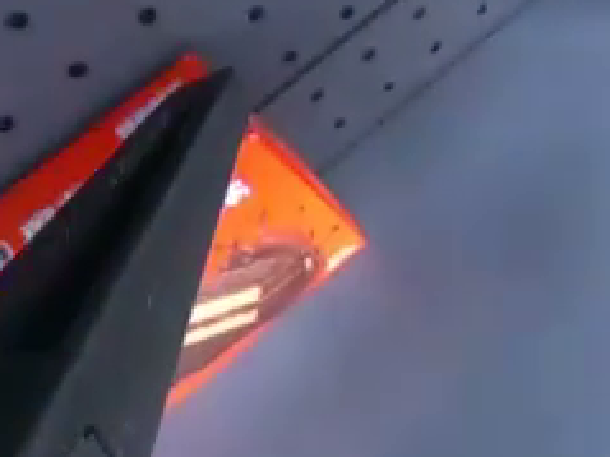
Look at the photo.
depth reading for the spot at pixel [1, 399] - 3 in.
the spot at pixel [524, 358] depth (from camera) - 11 in.
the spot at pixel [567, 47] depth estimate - 13 in.
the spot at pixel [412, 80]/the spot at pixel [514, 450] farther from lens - The spot at pixel [412, 80].
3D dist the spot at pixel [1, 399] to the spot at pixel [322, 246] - 9 in.
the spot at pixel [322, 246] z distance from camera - 12 in.
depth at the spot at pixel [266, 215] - 11 in.
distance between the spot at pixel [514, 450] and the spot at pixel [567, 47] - 6 in.
